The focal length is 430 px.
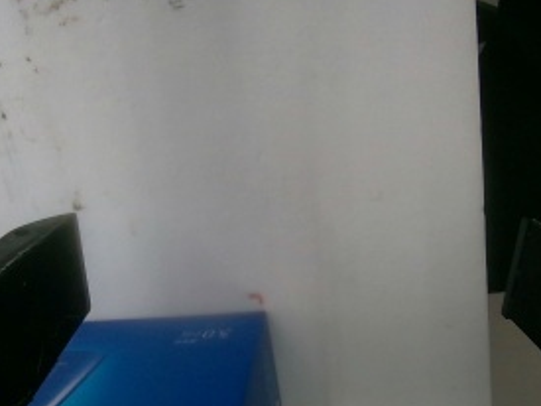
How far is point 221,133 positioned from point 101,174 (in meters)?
0.086

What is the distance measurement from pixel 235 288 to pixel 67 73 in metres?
0.175

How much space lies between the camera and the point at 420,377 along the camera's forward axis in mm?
288

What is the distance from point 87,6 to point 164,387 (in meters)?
0.224

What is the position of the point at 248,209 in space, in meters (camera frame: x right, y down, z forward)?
(-0.014, 0.005, 0.274)

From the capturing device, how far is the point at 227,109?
26.1 cm

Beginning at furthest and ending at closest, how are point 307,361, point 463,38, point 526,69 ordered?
1. point 526,69
2. point 307,361
3. point 463,38

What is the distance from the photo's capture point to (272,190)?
0.885 ft

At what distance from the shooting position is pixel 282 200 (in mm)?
270

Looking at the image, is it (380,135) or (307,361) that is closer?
(380,135)

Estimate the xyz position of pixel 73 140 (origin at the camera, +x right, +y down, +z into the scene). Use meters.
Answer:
(-0.129, -0.041, 0.276)

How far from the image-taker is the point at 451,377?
286mm

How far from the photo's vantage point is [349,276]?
277 mm

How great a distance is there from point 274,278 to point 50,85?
0.191 m

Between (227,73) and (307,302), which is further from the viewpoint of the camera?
(307,302)

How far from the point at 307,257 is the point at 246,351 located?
72mm

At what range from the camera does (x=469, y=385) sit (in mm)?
286

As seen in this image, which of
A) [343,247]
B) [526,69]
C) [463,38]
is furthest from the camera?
[526,69]

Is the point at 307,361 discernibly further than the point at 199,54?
Yes

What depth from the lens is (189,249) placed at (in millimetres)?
284

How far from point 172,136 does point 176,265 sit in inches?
3.39

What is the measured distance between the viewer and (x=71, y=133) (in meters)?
0.274

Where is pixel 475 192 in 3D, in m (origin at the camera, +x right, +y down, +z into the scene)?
(0.121, -0.006, 0.257)
